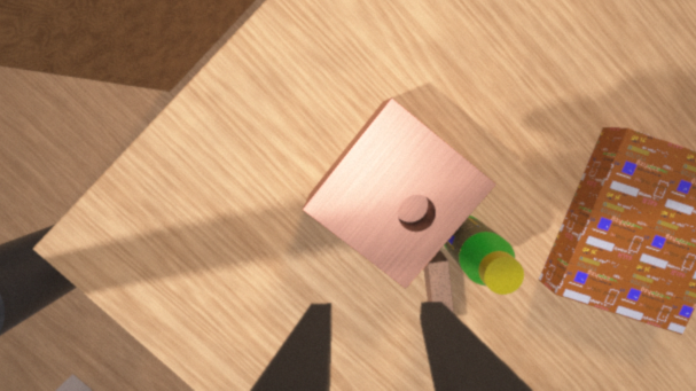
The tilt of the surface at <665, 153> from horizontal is 0 degrees.
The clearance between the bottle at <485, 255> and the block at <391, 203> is 15 millimetres.
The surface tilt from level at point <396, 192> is 0 degrees.
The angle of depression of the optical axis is 79 degrees.
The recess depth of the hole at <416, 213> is 33 millimetres.
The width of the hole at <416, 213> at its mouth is 31 millimetres.
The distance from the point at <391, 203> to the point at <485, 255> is 83 millimetres.
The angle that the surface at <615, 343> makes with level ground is 0 degrees.
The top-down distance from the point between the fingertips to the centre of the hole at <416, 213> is 51 millimetres.
